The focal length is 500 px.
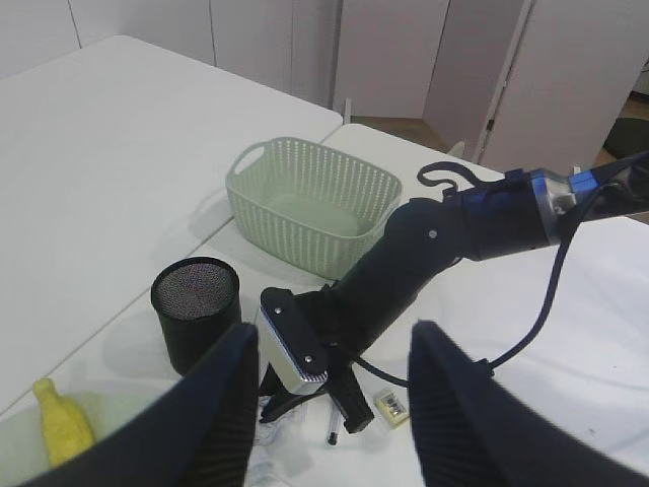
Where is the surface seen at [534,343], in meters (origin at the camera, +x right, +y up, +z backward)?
(0.243, -0.136, -0.583)

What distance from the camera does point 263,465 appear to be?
1.521ft

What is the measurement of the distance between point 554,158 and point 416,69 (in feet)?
2.082

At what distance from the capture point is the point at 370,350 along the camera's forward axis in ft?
1.845

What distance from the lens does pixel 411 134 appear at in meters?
2.084

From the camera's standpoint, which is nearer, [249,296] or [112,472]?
[112,472]

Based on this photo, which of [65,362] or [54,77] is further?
[54,77]

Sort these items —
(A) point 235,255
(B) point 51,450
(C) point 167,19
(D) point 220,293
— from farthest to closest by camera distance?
(C) point 167,19
(A) point 235,255
(D) point 220,293
(B) point 51,450

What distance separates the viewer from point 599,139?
177.7 centimetres

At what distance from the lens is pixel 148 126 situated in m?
0.866

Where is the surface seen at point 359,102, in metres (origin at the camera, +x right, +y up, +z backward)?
(0.144, 0.525, -2.119)

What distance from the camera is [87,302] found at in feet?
1.927

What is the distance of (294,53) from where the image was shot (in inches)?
69.22

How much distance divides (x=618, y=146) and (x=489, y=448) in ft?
7.929

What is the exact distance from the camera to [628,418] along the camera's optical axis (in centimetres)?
52.1

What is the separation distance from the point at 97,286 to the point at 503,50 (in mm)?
1494

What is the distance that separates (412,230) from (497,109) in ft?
4.927

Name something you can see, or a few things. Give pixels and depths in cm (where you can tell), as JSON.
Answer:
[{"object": "black mesh pen holder", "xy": [196, 309]}, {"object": "green basket", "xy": [309, 203], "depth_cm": 73.8}]
